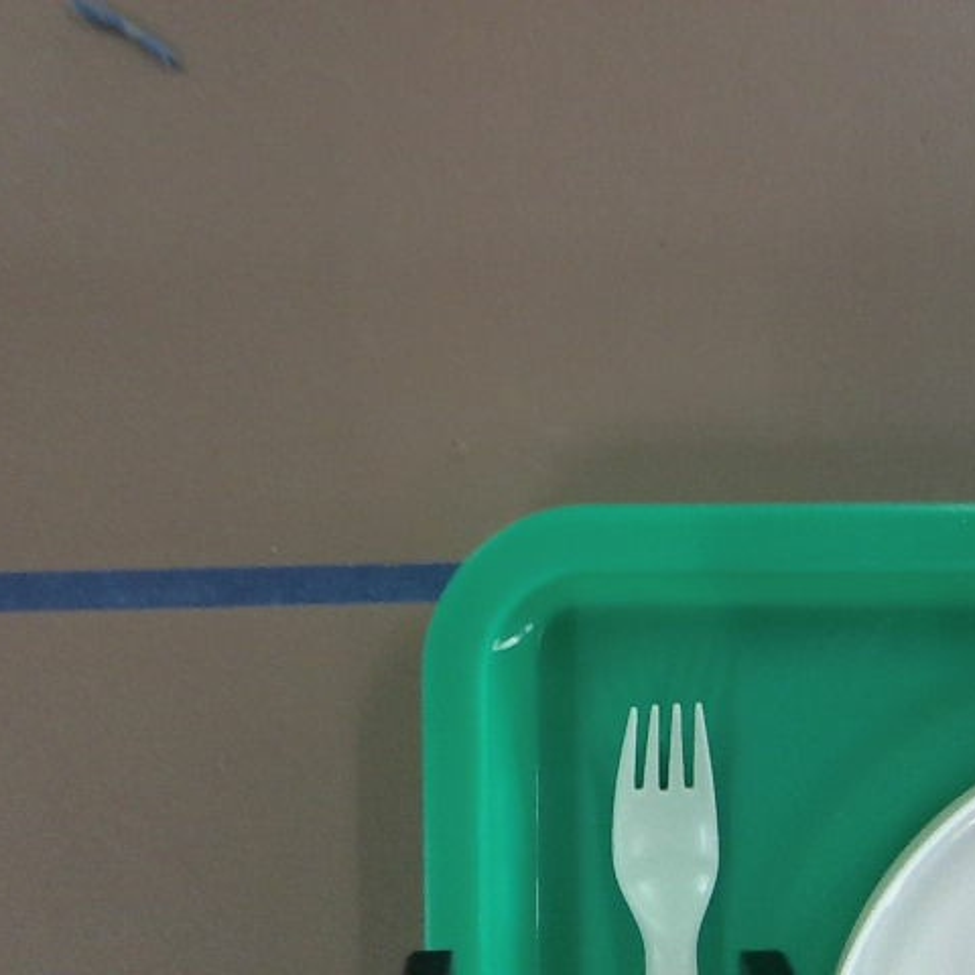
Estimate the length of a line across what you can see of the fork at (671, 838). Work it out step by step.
True span ≈ 2.5 cm
Edges: (612, 838), (718, 838)
Span in the image = 718 − 612 = 106 px
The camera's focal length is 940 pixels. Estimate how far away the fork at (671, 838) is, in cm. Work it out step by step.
Depth = focal length × true span ÷ span in the image = 940 × 2.5 ÷ 106 = 22.2 cm
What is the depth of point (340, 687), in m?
0.248
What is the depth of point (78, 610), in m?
0.248
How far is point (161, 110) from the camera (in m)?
0.248
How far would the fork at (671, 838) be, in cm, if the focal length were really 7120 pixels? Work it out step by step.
Depth = focal length × true span ÷ span in the image = 7120 × 2.5 ÷ 106 = 167.9 cm
